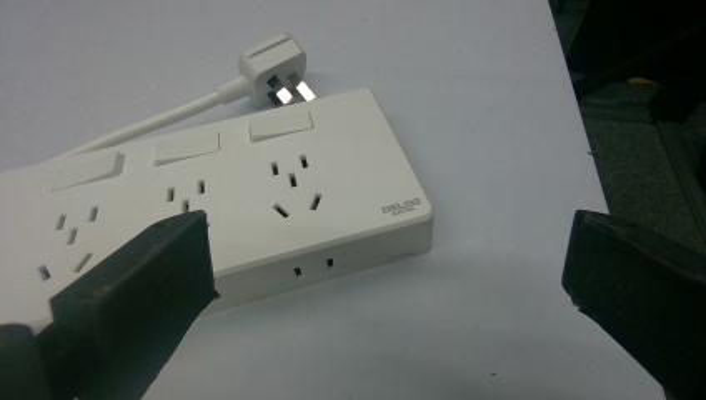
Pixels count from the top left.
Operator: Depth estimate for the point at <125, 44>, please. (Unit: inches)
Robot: Close to 11.5 in.
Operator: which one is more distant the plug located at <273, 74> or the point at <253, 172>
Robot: It's the plug located at <273, 74>.
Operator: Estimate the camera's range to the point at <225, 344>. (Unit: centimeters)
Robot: Close to 13.6 cm.
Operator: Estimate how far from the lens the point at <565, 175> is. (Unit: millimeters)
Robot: About 176 mm from the camera.
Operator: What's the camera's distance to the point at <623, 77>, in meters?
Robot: Somewhere near 0.981 m.
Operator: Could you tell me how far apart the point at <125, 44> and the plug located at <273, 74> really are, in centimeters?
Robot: Around 17.6 cm, point to point.
